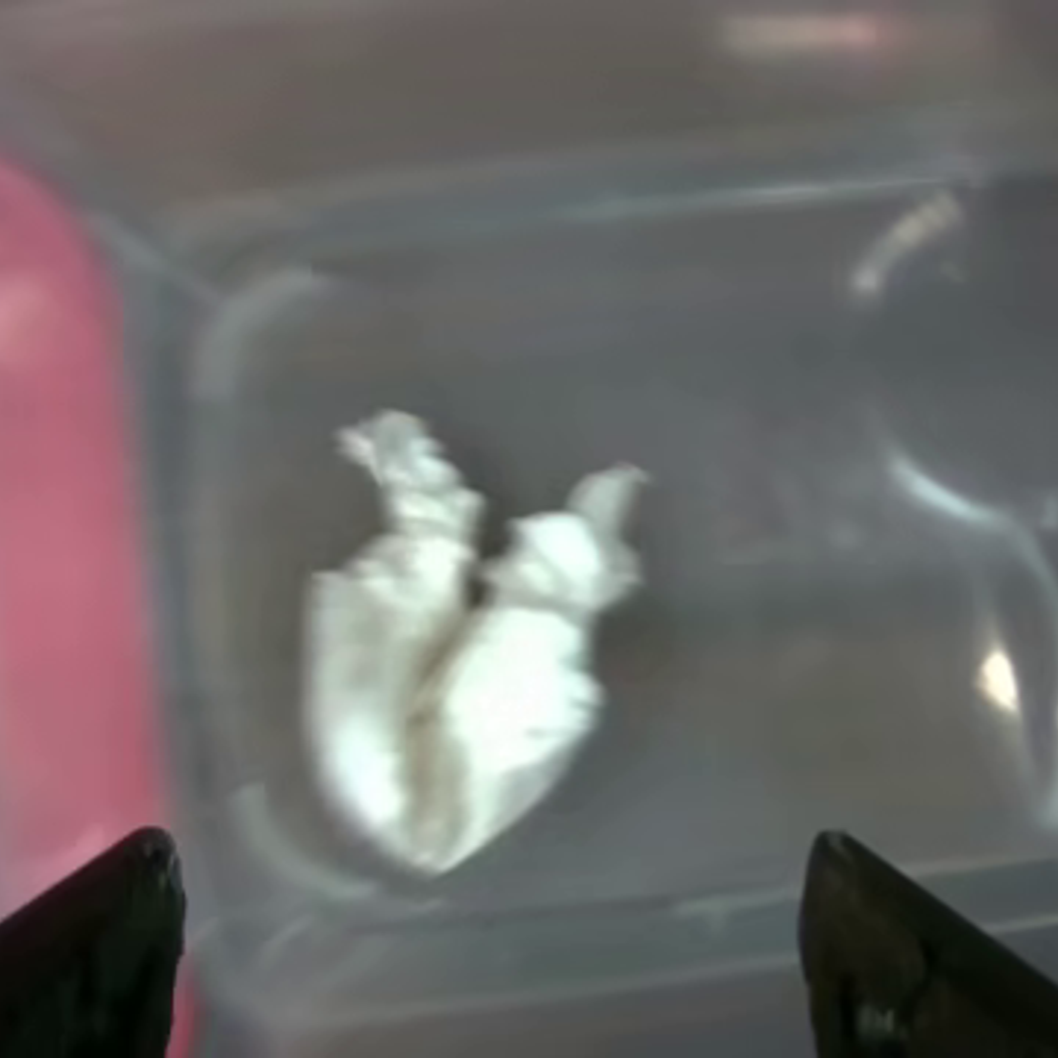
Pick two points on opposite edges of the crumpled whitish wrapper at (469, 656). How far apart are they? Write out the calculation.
Physical span ≈ 7.0 cm
Edge pixels: (306, 617), (600, 688)
Span in pixels = √((600 - 306)² + (688 - 617)²) = 302 px
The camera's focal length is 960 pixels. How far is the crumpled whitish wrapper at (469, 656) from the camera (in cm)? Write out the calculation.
Depth = focal length × physical span / span in pixels = 960 × 7.0 / 302 = 22.3 cm
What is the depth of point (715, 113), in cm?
23.3
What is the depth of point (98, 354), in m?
0.226
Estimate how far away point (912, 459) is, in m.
0.230
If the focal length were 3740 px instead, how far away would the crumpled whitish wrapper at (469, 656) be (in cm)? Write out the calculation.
Depth = focal length × physical span / span in pixels = 3740 × 7.0 / 302 = 86.7 cm
